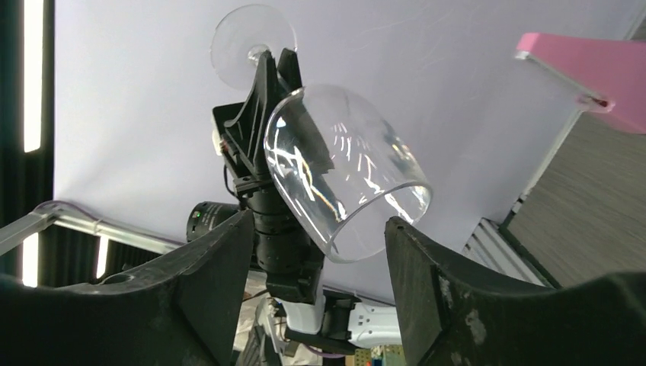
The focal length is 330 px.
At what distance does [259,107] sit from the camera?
0.787ft

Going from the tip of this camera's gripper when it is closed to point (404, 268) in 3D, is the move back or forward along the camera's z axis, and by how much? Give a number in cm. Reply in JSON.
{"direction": "back", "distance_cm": 3.5}

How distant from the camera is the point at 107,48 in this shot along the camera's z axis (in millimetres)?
595

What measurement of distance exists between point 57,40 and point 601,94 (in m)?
0.87

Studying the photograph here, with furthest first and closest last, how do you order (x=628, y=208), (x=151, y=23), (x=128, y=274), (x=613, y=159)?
(x=151, y=23), (x=613, y=159), (x=628, y=208), (x=128, y=274)

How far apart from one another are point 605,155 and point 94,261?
341.3 cm

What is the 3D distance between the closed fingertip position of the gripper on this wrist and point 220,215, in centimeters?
20.2

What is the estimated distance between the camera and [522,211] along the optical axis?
627 mm

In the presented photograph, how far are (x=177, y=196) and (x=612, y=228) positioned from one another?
0.76 metres

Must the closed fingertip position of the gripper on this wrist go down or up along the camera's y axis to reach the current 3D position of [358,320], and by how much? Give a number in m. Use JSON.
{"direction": "down", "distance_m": 0.206}

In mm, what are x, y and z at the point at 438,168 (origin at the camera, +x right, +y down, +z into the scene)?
(238, -32, 691)

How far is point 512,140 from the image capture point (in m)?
0.67

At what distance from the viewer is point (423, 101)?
0.64m

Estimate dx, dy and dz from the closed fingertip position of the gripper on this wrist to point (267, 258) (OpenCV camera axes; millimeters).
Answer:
(-52, 54, 167)

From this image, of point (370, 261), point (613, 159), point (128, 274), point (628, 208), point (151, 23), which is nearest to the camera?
point (128, 274)

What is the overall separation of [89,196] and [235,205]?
1.840ft

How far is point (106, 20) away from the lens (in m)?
0.58

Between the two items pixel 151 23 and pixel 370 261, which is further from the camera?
pixel 370 261

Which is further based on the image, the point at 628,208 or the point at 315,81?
the point at 315,81

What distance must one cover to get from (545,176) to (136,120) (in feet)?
2.57

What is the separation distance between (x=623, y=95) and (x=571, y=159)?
14.7 centimetres

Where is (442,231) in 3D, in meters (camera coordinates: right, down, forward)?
(0.267, 0.108, 0.748)

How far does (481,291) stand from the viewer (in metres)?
0.06

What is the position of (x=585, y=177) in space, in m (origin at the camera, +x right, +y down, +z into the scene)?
(0.410, -0.010, 0.513)

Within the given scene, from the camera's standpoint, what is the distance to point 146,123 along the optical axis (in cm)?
64.9

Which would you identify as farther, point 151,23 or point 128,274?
point 151,23

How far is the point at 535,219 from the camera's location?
58.7 cm
